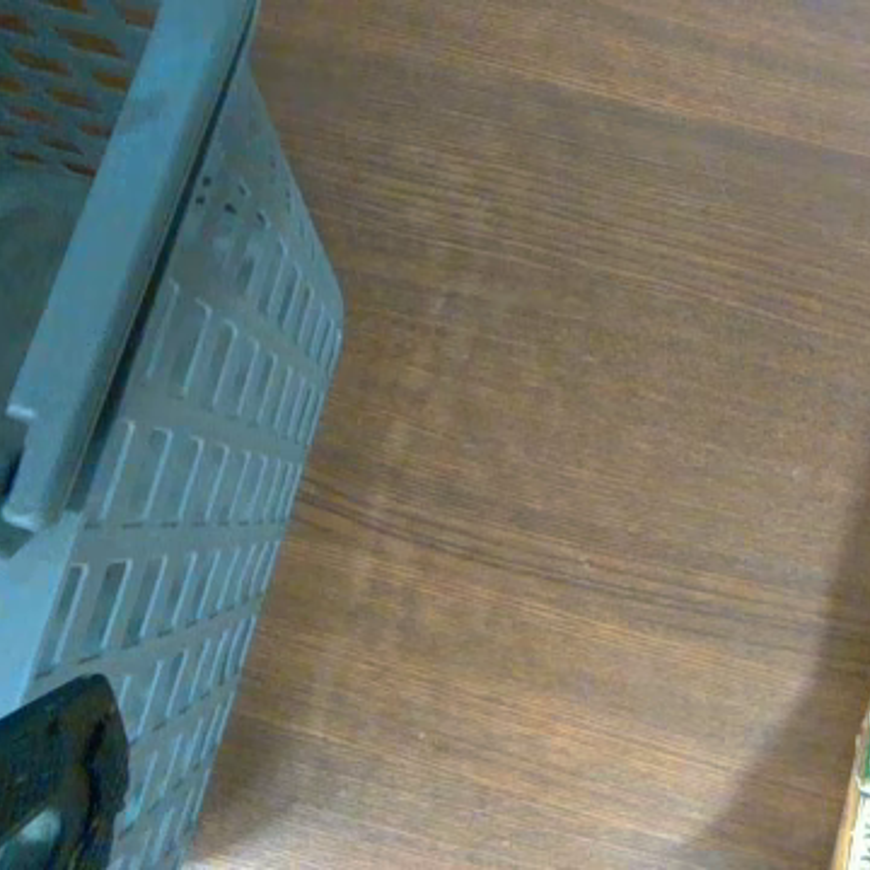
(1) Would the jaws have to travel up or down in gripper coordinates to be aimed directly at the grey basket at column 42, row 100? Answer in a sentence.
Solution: In gripper coordinates, the vertical direction toward the grey basket at column 42, row 100 is up.
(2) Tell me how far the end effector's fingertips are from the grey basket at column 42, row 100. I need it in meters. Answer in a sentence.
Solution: The grey basket lies roughly 0.390 metres from the fingertips.
